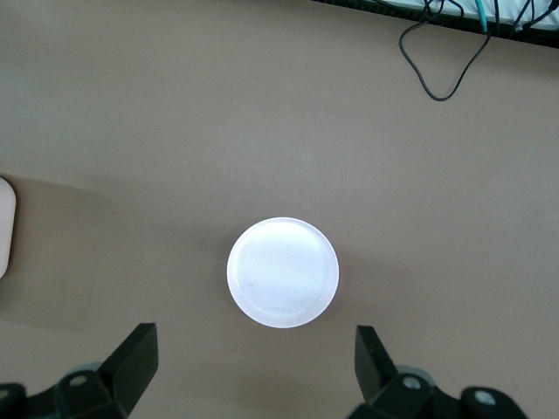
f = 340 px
Set the gripper width for the plate seen at (282,264): how wide is it?
7.2 in, roughly.
Say the depth of the plate seen at (282,264).
Estimated at 22.2 in.
